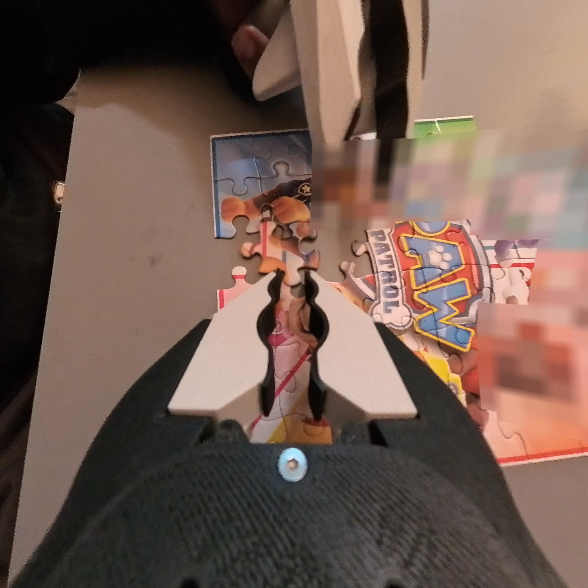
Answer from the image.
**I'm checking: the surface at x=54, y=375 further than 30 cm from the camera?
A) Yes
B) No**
B

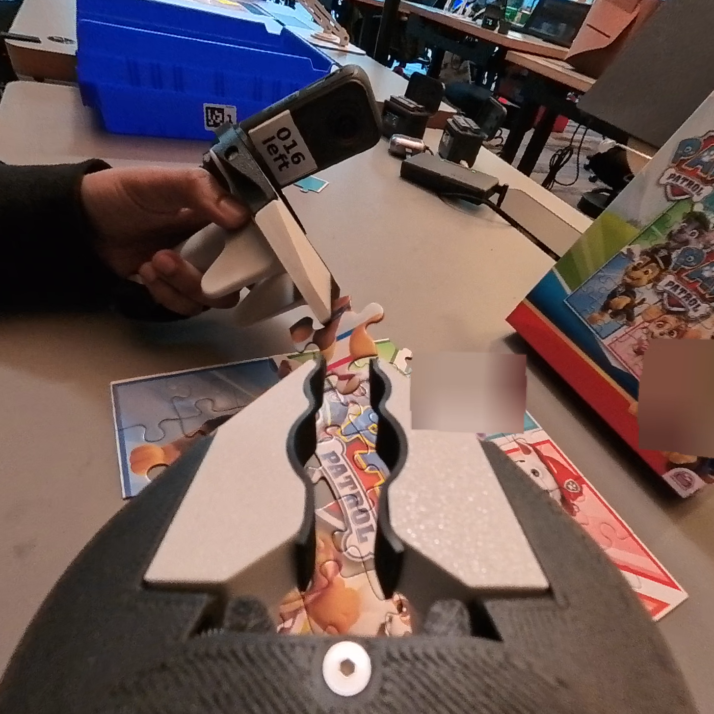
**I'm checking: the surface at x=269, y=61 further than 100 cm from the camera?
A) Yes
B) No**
B

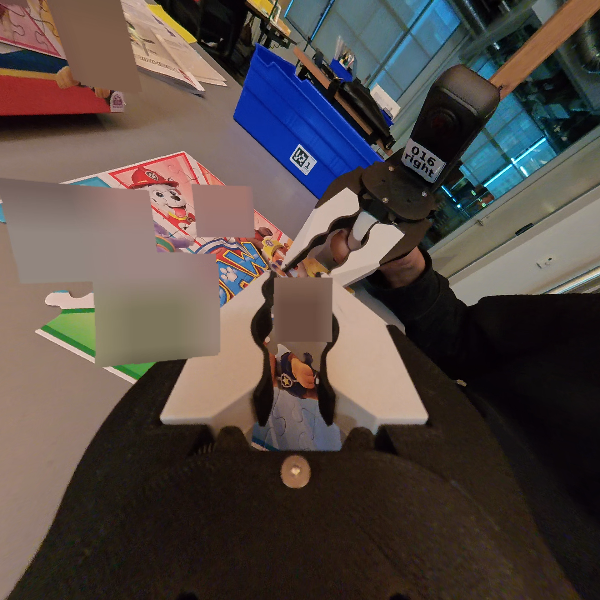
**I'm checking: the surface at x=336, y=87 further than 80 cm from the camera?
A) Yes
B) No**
A

